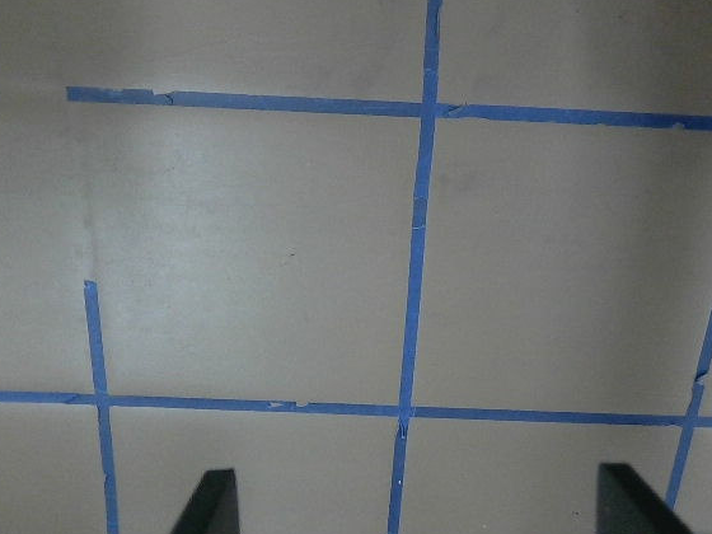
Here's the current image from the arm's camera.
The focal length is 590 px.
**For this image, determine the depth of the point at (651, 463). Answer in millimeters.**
Roughly 496 millimeters.

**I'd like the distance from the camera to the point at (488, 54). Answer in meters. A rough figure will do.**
Roughly 0.39 meters.

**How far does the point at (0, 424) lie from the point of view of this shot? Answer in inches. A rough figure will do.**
Roughly 19 inches.

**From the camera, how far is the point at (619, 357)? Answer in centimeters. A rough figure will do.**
Roughly 46 centimeters.

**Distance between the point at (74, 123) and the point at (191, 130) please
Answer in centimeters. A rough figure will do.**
Roughly 8 centimeters.

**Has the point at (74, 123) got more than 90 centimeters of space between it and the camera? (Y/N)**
N.

